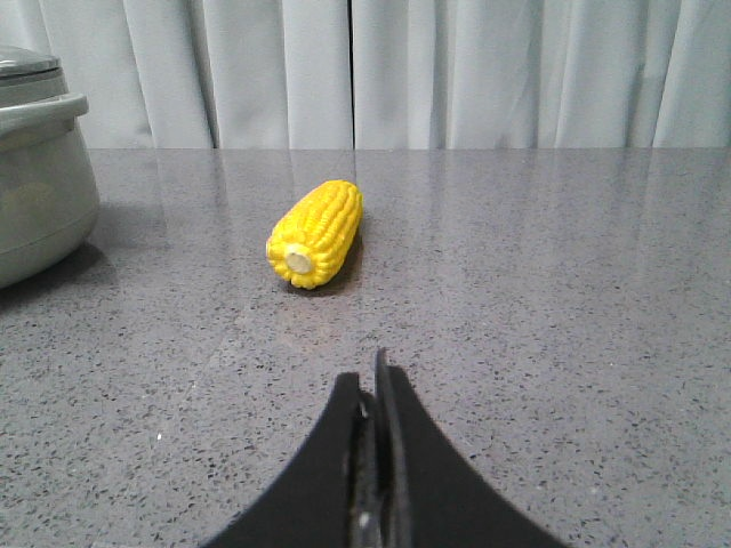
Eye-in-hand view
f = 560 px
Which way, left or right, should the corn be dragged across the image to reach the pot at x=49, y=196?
Left
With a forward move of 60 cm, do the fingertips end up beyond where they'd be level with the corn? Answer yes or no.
Yes
